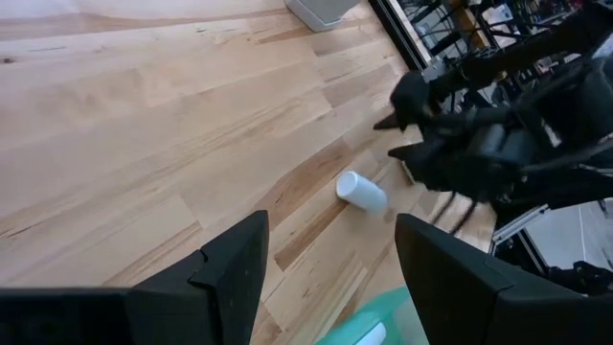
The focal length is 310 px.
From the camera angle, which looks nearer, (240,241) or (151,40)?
(240,241)

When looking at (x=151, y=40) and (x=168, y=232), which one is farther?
(x=151, y=40)

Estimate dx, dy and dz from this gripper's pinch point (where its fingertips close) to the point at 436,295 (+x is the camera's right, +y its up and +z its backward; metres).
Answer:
(0.023, -0.012, 0.031)

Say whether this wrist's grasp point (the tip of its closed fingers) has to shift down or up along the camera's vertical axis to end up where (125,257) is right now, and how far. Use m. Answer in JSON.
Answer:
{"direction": "down", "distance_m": 0.049}

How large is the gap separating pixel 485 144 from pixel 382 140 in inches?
10.24

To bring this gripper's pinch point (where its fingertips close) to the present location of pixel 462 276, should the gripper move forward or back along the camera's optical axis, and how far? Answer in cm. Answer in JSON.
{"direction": "back", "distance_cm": 4.2}

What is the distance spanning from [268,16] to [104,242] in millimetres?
401

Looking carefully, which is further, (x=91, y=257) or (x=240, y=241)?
(x=91, y=257)

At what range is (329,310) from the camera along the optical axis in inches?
14.52

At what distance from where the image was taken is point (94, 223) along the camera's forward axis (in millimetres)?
249

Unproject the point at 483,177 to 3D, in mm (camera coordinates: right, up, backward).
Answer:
(185, -3, -328)

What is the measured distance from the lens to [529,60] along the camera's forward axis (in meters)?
0.554

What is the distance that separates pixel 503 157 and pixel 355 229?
211 millimetres

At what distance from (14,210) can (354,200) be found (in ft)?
1.178

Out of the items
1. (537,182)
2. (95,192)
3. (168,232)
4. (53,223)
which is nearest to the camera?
(53,223)

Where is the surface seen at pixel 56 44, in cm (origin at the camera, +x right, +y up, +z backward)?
(-22.8, 11.8, -27.8)

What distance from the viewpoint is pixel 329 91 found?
523 millimetres

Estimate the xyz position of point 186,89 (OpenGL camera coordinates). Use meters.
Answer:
(-0.138, 0.096, -0.348)

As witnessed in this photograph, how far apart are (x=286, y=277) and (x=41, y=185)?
0.780ft

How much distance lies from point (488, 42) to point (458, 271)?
186.8 centimetres

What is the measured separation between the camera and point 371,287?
1.398 feet

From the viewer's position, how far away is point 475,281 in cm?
6.3

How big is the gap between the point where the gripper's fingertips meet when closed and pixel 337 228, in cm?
32.0

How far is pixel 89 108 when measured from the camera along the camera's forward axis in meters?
0.277

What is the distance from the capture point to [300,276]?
358 millimetres

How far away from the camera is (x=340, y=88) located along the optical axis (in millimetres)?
549

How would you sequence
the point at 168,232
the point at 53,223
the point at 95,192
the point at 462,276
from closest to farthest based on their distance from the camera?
the point at 462,276 → the point at 53,223 → the point at 95,192 → the point at 168,232
